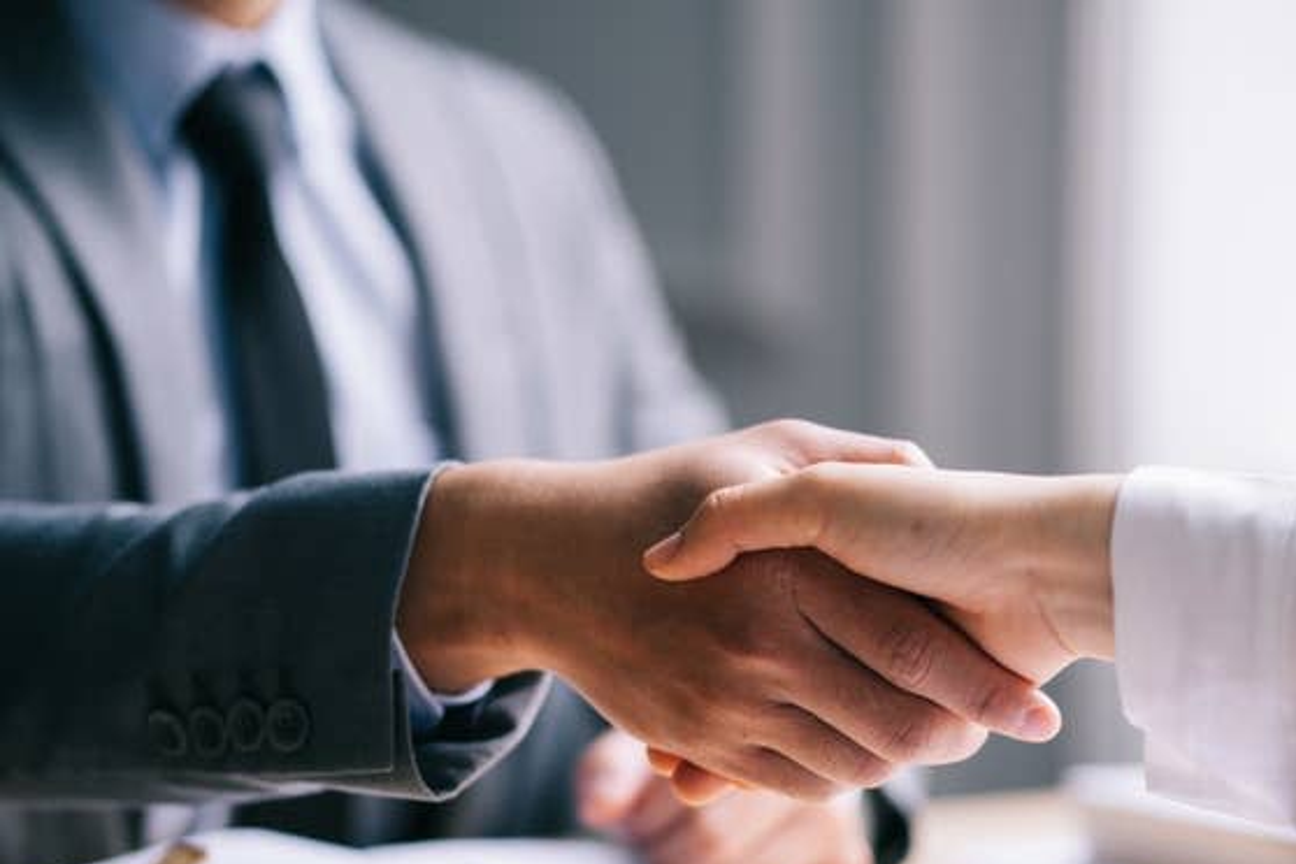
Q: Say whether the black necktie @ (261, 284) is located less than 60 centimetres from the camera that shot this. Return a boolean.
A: false
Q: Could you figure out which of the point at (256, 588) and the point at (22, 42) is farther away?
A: the point at (22, 42)
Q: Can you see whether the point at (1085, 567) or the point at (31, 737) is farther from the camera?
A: the point at (31, 737)
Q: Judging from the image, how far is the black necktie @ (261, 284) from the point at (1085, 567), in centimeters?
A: approx. 58.3 centimetres
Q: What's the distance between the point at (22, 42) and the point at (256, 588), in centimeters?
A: approx. 45.6 centimetres
